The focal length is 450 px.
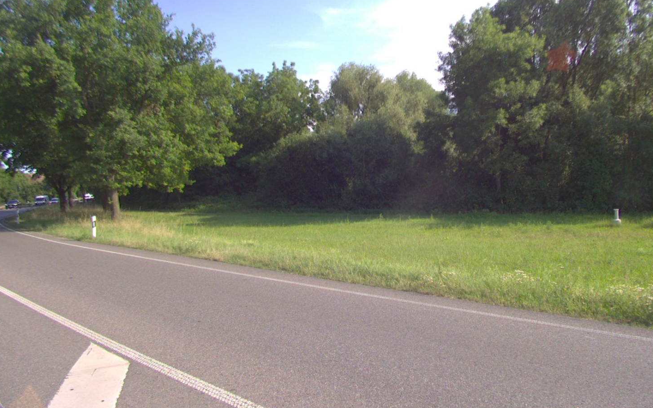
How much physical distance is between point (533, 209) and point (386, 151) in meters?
14.6

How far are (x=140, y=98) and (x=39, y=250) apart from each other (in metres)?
18.9

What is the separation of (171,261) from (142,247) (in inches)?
156

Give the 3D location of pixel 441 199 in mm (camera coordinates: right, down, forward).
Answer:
(9603, -373, 36715)

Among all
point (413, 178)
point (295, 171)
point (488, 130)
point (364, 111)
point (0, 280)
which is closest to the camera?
point (0, 280)

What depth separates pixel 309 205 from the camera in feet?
148

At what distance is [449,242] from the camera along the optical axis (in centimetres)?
1845

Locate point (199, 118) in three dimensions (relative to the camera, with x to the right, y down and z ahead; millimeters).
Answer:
(-8138, -5364, 29519)

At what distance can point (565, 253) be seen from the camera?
541 inches

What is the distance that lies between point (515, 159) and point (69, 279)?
28.8m

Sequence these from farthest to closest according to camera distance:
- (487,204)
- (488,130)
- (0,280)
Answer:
1. (487,204)
2. (488,130)
3. (0,280)

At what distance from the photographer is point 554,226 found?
73.8 ft

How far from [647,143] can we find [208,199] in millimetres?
44614

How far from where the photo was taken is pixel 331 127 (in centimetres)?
5037

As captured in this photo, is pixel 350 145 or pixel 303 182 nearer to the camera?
pixel 350 145

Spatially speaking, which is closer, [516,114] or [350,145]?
[516,114]

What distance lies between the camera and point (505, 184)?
112 ft

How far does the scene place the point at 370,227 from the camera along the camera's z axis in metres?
28.0

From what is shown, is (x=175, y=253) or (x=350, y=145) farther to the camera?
(x=350, y=145)

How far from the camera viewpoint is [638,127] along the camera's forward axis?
27.5 m

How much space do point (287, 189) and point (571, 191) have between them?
27.1 m

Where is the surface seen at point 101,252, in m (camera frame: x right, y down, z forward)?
(-6.95, 1.47, 14.51)

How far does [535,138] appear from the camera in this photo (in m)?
31.3
